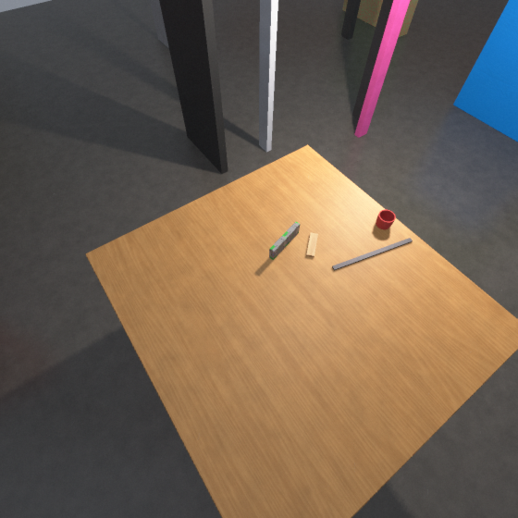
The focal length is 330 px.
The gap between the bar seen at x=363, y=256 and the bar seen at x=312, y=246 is 6.4 centimetres.
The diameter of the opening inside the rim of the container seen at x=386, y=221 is 4.9 centimetres.
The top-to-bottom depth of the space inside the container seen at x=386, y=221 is 4.0 centimetres.
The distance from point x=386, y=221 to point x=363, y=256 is 14.5 centimetres.
